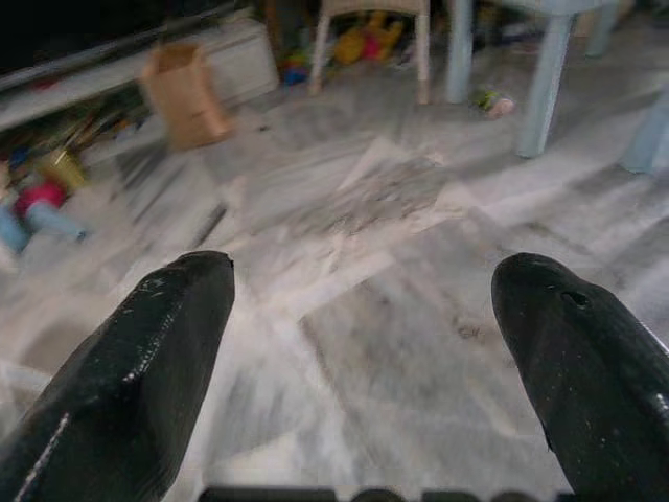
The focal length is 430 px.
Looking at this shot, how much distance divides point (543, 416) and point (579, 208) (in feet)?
4.176

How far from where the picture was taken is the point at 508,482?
74.9cm

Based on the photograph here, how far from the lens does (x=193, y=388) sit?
7.8cm

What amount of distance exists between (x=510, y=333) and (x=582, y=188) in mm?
1334

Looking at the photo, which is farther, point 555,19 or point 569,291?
point 555,19

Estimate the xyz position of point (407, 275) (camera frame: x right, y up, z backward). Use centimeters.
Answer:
(18.2, -6.7, -109.8)

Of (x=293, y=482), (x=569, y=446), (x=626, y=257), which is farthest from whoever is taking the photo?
(x=626, y=257)

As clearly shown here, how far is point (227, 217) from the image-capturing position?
138.6 cm

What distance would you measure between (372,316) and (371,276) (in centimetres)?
12.6

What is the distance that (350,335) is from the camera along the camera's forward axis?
1001 millimetres

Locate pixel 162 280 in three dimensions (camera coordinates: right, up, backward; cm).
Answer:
(-3.1, -0.6, -7.7)

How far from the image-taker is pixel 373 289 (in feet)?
3.559

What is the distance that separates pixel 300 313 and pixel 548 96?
930mm

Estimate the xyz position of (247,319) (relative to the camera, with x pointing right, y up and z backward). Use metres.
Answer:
(-0.226, -0.178, -1.082)

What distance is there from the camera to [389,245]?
1.184 meters

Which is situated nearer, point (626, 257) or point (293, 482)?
point (293, 482)

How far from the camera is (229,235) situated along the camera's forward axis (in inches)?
51.99

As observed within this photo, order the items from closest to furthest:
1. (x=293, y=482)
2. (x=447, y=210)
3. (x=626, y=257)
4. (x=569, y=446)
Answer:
(x=569, y=446) < (x=293, y=482) < (x=626, y=257) < (x=447, y=210)

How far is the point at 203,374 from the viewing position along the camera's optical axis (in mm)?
84

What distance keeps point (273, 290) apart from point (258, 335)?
0.456ft

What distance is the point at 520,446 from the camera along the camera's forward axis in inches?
31.00

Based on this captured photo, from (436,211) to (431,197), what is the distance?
69mm

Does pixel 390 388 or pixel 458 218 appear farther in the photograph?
pixel 458 218
